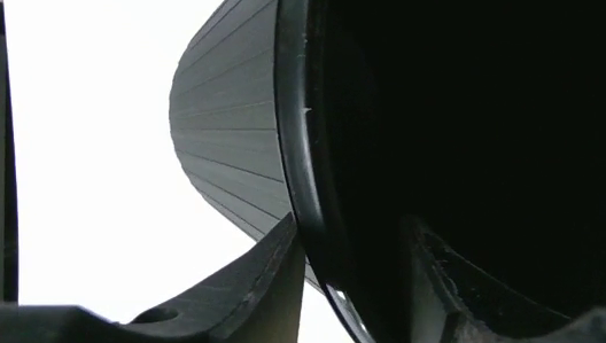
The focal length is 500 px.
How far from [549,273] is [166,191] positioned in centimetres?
70.7

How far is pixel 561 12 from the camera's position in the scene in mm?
199

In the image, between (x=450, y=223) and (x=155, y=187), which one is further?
(x=155, y=187)

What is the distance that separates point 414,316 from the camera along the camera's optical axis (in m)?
0.109

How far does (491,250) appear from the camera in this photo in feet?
0.649

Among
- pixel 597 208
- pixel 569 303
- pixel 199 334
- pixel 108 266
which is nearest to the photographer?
pixel 199 334

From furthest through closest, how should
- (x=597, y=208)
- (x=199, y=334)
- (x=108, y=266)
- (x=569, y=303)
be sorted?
(x=108, y=266), (x=597, y=208), (x=569, y=303), (x=199, y=334)

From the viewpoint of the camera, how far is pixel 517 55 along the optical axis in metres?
0.212

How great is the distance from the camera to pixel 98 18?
0.833 metres

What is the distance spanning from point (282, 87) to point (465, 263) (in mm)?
59

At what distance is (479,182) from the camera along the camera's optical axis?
0.700 feet

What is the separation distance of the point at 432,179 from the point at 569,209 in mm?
60

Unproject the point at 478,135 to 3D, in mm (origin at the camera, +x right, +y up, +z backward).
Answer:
(79, 16, -217)

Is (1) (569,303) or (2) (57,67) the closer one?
(1) (569,303)

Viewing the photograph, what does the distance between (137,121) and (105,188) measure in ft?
0.443

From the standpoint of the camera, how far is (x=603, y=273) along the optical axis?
0.185 meters

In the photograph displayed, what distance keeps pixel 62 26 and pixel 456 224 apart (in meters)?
0.845

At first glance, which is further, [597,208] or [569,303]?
[597,208]

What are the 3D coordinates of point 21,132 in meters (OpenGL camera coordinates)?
(-0.496, 0.070, -0.932)

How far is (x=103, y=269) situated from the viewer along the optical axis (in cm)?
89.3

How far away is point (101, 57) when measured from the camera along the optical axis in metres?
0.840

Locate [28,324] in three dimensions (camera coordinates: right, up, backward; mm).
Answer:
(-19, -10, -36)

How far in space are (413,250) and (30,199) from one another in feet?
3.210
